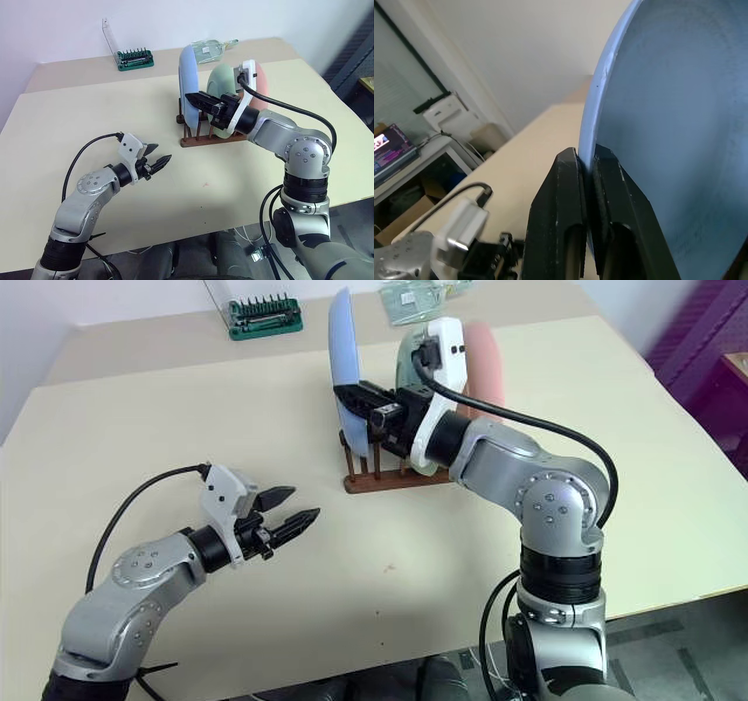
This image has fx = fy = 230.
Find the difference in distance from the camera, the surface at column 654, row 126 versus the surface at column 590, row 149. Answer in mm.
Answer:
51 mm
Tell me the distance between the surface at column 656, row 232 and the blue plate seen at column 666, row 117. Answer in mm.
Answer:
89 mm
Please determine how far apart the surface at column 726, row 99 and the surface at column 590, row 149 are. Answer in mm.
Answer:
151 mm
